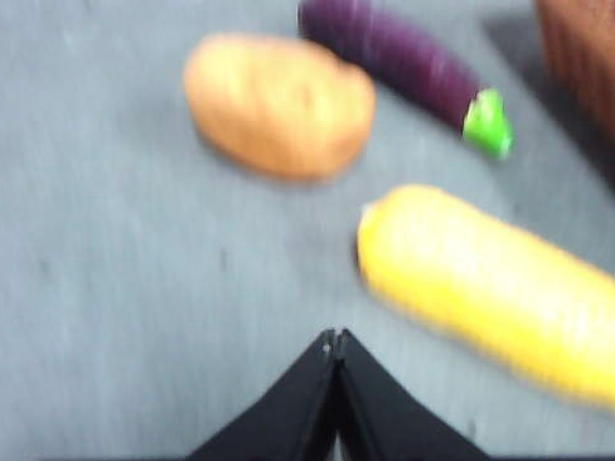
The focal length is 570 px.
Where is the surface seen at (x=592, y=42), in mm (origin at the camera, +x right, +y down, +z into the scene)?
(148, -98, 291)

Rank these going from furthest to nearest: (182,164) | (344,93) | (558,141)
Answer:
1. (558,141)
2. (182,164)
3. (344,93)

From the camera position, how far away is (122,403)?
0.21 metres

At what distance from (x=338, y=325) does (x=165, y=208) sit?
103 millimetres

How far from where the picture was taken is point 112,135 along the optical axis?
1.027 ft

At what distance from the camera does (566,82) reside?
35.9 cm

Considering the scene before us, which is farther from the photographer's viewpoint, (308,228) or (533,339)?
(308,228)

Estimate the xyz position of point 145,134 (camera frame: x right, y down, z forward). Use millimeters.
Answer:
(-87, -52, 315)

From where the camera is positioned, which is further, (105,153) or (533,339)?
(105,153)

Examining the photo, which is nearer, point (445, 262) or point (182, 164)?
point (445, 262)

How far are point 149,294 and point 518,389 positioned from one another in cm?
15.3

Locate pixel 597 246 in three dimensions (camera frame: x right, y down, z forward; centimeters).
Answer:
(14.1, 0.8, 27.2)

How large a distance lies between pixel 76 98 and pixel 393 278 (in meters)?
0.22

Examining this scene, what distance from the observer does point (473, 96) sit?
313 mm

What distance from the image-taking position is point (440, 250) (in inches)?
8.37

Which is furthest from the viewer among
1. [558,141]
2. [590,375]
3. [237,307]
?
[558,141]

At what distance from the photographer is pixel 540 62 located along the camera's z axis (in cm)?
39.3

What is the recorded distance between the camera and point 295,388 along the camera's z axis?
10.0cm

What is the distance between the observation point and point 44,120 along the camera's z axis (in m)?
0.32

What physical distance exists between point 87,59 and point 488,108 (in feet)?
0.80

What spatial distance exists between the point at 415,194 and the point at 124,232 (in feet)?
0.43

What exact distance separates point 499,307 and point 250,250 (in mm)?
112

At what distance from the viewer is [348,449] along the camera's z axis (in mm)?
104
